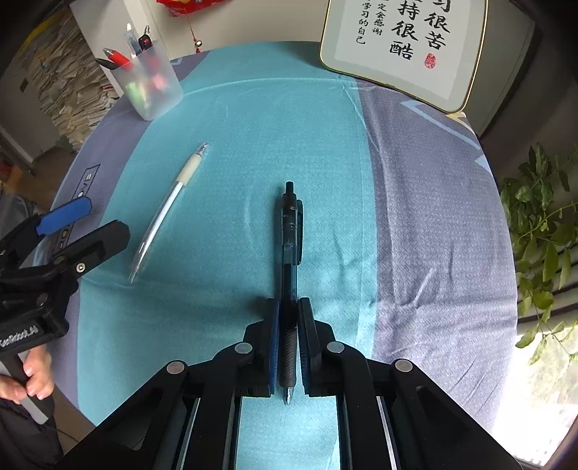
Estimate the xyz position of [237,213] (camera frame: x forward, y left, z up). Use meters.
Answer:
(0.155, 0.035, 0.024)

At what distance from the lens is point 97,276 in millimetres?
146

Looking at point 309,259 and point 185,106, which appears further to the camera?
point 185,106

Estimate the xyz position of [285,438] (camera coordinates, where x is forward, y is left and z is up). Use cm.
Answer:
(10.1, 0.1, -12.0)

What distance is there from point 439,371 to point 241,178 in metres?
0.203

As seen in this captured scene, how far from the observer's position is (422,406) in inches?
1.69

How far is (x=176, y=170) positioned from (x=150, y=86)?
0.134 metres

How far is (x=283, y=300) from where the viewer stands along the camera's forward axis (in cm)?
12.5

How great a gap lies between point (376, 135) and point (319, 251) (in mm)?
124

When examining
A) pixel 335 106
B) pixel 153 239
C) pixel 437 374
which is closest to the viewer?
pixel 437 374

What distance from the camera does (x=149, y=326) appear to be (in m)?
0.130

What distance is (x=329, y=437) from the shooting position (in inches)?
3.92

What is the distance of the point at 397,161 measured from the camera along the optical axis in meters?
0.161

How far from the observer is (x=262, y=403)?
4.37 inches

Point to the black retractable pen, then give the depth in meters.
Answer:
(289,231), 0.136 meters

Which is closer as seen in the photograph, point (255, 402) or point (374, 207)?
point (255, 402)

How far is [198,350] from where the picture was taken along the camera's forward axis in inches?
4.88

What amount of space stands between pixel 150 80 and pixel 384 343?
33.6 cm
